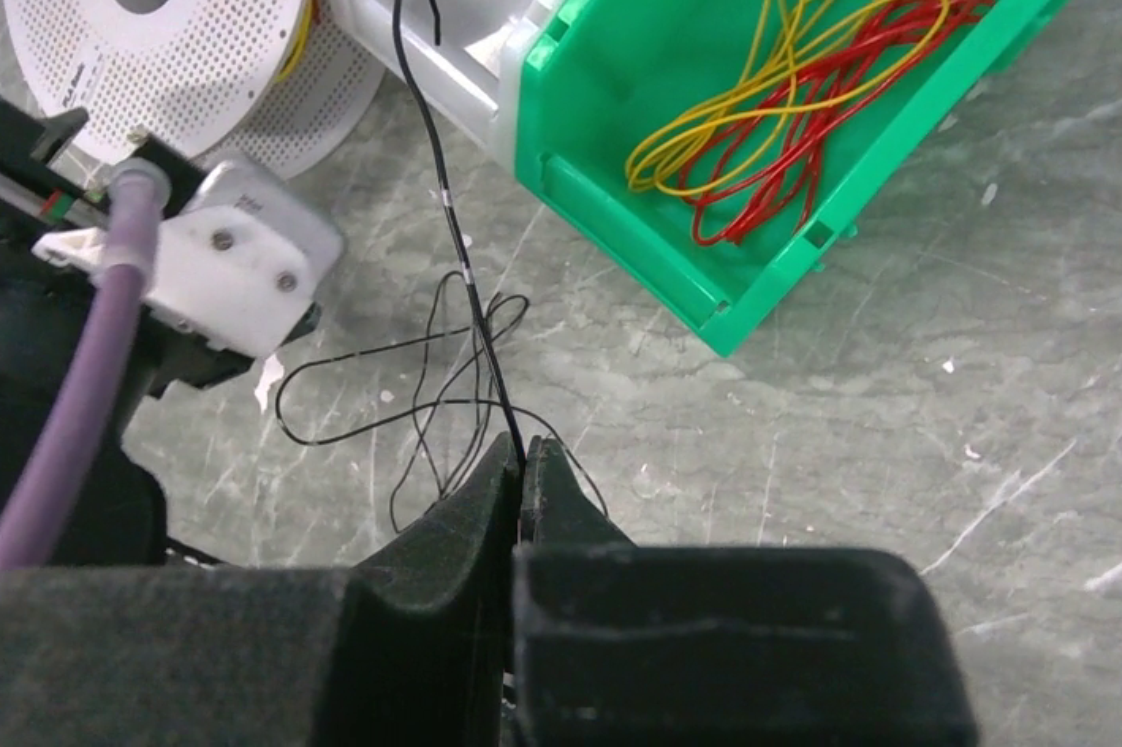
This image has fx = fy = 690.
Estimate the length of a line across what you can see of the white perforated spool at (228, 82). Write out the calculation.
True size ≈ 17.9 cm
Endpoints: (29, 82), (377, 82)
Size in pixels = 377 − 29 = 348 px
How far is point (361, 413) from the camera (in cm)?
37.8
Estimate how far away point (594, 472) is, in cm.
33.2
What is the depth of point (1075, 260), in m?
0.25
